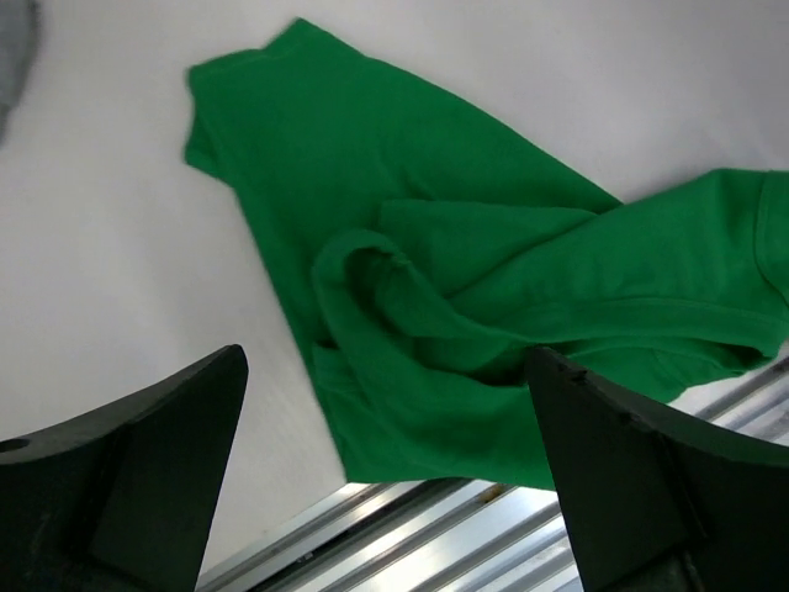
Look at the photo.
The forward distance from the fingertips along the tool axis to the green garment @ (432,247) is 11 cm.
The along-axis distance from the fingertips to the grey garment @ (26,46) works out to 22 cm.
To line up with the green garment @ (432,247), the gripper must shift right.
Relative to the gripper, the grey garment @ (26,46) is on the left.
